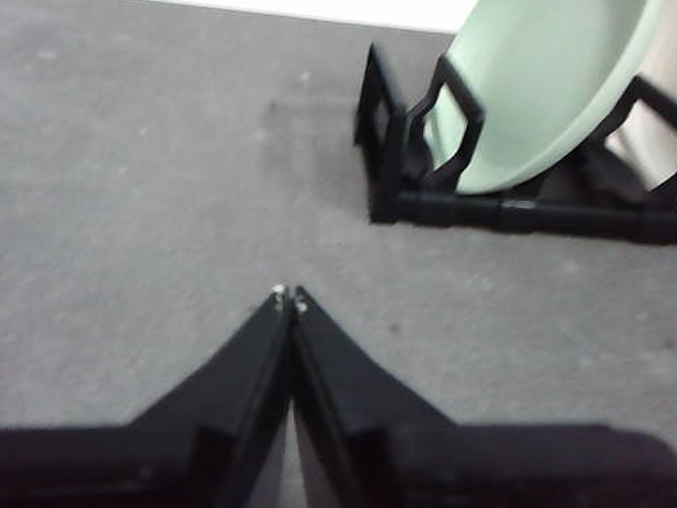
gripper aim correction toward the plate located at (548, 46) (cm; positive means left and down) = (-17.0, -1.3)
gripper advance to level with the plate located at (548, 46) (cm) = 29.7
